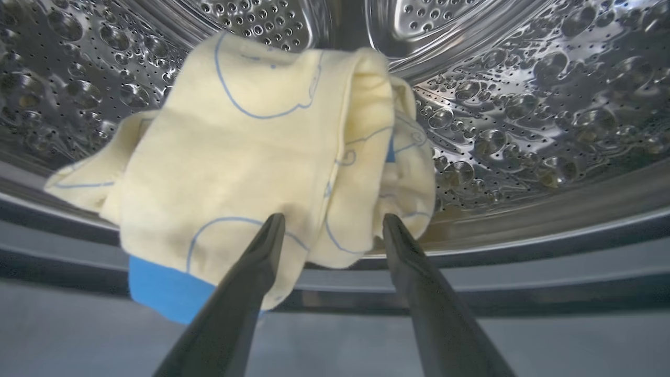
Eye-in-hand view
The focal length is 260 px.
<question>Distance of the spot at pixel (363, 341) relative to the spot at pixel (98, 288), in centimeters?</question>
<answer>roughly 13.2 cm</answer>
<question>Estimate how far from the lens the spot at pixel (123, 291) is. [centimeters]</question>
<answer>roughly 12.2 cm</answer>
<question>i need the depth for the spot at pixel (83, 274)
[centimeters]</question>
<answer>roughly 11.5 cm</answer>
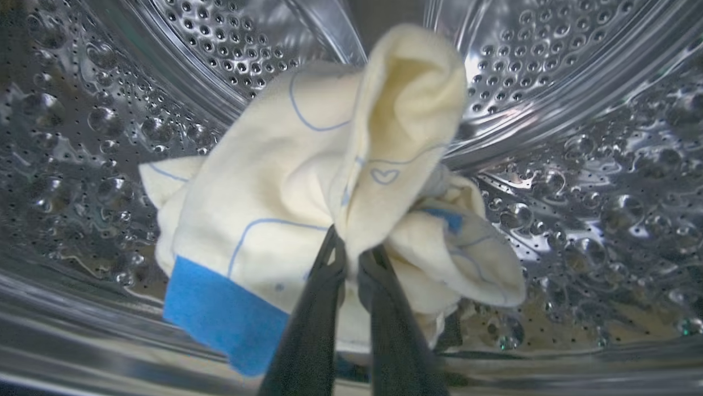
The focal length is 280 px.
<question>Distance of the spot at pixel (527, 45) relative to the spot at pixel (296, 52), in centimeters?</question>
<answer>roughly 20.6 cm</answer>
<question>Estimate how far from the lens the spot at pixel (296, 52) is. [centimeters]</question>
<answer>roughly 24.5 cm</answer>
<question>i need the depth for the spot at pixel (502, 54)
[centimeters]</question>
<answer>roughly 24.0 cm</answer>
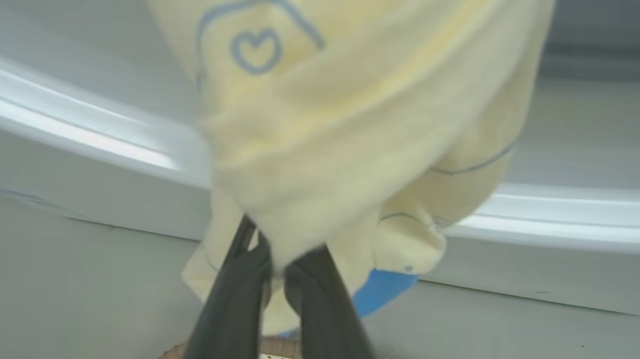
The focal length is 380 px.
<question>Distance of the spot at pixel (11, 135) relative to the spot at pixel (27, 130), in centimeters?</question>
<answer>roughly 0.9 cm</answer>
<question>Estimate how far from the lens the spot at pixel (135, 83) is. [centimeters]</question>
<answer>roughly 10.8 cm</answer>
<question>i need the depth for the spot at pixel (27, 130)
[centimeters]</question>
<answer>roughly 11.2 cm</answer>
